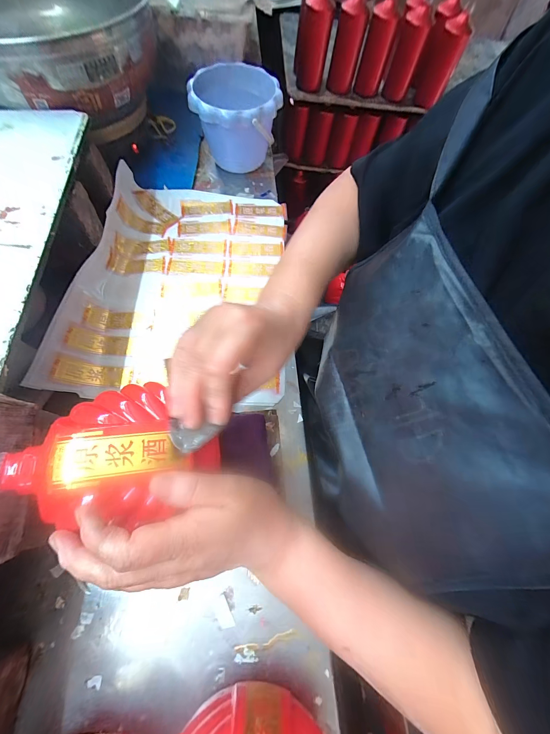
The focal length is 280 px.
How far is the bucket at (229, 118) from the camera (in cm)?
52.3
